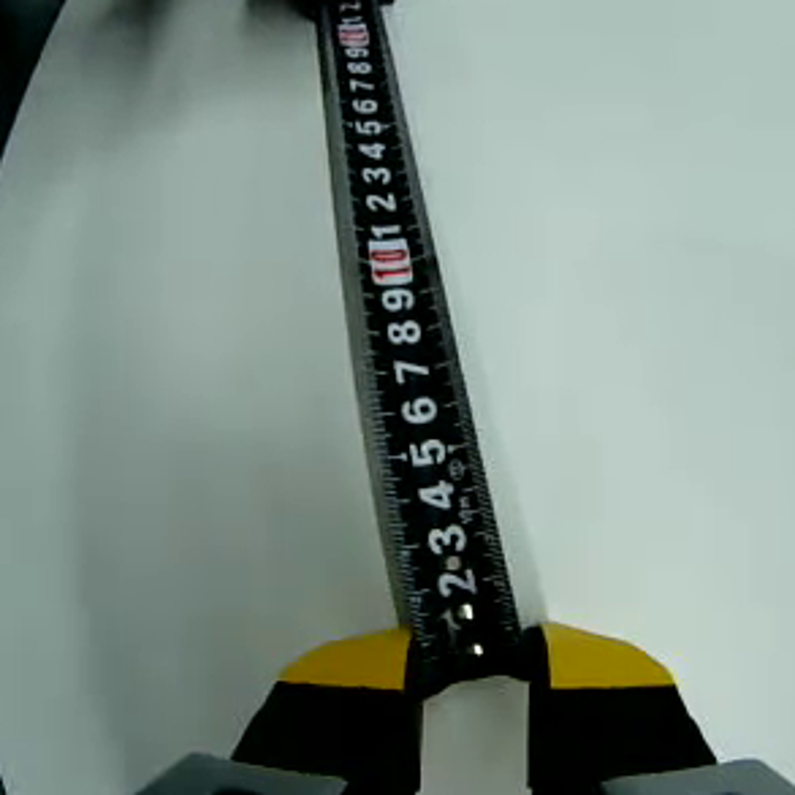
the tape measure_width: 0.023 m
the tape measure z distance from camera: 0.117 m
